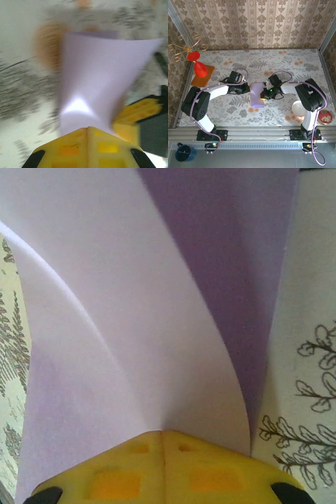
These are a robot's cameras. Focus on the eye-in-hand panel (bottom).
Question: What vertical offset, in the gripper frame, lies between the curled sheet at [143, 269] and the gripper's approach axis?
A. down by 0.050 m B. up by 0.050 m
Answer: B

